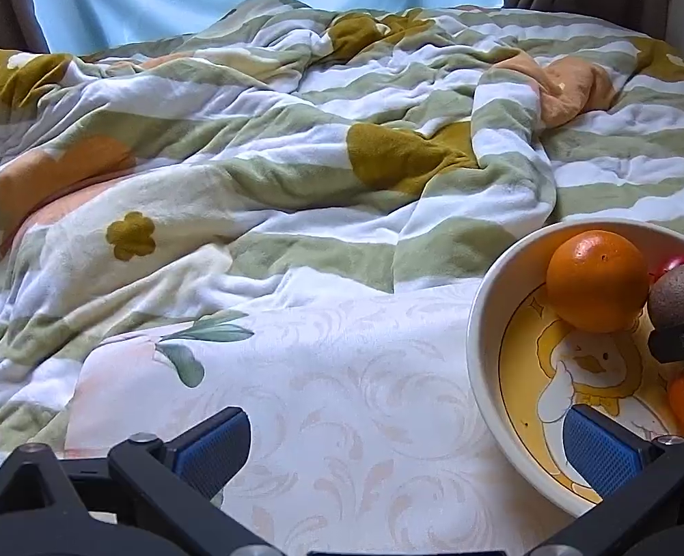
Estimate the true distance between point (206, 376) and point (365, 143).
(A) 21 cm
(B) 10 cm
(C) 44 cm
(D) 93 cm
C
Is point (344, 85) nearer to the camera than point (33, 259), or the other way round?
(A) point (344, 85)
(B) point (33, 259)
B
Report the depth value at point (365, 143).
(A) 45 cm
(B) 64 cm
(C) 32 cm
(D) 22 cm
B
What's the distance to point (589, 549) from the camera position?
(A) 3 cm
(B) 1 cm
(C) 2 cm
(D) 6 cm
D
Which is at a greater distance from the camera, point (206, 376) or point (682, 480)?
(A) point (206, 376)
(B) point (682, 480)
A
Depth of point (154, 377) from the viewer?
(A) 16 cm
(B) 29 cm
B
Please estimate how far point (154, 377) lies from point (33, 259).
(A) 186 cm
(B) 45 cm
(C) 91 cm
B
